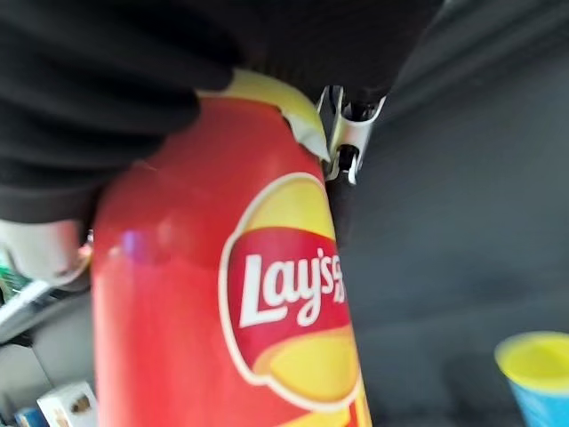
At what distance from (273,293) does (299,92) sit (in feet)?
0.16

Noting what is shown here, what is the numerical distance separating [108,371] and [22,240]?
0.127 ft

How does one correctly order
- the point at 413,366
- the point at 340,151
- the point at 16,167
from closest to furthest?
the point at 16,167 → the point at 340,151 → the point at 413,366

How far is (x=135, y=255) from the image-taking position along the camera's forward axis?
6.2 centimetres

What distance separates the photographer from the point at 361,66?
6.2 cm

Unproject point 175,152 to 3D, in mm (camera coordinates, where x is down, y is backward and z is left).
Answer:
(-17, -64, 22)

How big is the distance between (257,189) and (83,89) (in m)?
0.04

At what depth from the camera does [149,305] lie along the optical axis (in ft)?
0.20

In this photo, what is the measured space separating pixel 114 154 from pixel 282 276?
0.04 meters

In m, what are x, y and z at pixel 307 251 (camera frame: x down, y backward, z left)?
(0.006, -0.067, -0.009)

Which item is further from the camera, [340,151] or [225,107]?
[340,151]

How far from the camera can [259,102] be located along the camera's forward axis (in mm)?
67

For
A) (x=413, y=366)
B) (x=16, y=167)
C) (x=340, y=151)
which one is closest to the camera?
(x=16, y=167)

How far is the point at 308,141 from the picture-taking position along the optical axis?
7.3 centimetres

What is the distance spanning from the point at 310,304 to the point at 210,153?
0.137ft

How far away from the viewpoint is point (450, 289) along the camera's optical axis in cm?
35.8

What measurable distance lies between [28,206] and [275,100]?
0.06 m

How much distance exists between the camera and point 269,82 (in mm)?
67

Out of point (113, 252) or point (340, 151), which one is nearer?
point (113, 252)

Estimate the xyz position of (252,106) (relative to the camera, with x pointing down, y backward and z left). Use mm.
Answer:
(-29, -67, 4)

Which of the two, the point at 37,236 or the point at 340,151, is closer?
the point at 37,236

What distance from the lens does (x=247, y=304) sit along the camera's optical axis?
0.197ft

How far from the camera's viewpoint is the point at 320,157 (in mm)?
78
